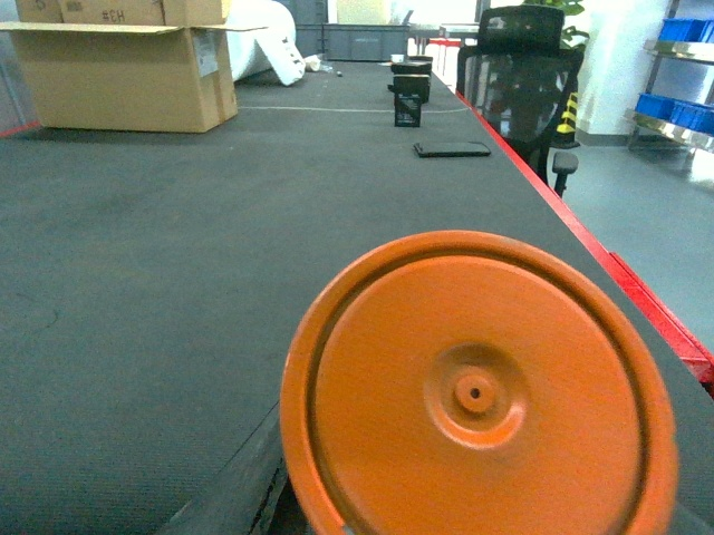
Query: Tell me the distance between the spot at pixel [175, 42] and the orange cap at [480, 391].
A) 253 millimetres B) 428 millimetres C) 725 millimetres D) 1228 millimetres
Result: D
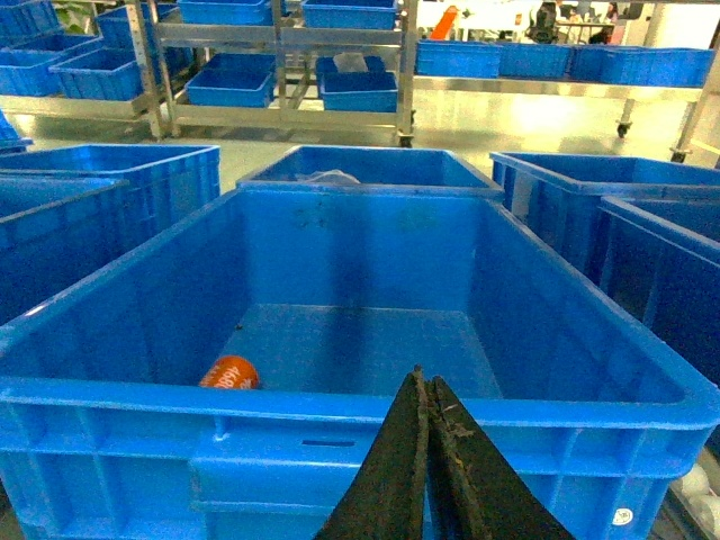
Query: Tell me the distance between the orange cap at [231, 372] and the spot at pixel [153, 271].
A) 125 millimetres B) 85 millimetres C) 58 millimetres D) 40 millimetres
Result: A
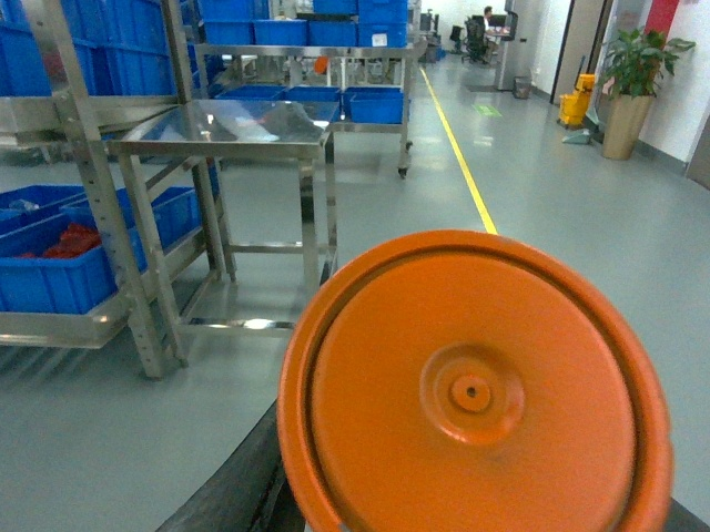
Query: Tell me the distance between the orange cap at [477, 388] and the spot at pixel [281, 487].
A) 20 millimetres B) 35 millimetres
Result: B
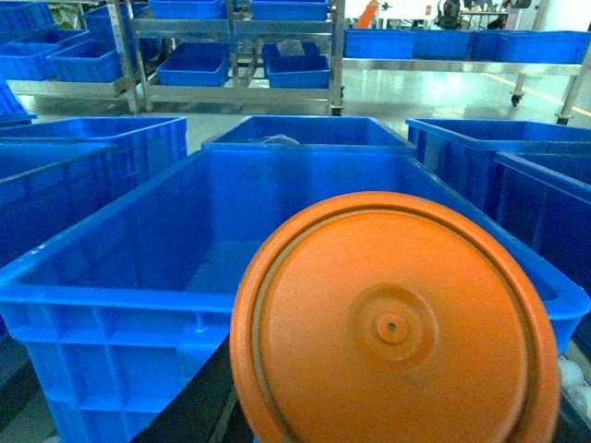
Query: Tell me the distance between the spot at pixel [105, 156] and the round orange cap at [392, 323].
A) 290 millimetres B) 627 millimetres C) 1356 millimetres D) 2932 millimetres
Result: B
